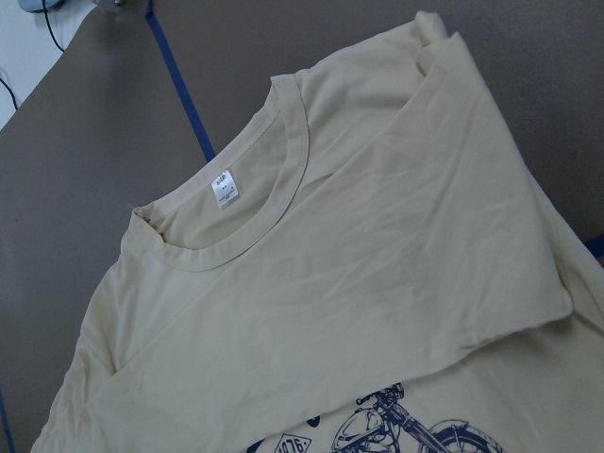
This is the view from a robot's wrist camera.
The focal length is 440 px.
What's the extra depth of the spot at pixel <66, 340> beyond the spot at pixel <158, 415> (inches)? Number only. 3.0
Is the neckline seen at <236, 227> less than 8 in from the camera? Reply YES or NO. NO
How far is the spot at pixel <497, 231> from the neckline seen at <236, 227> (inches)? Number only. 7.5
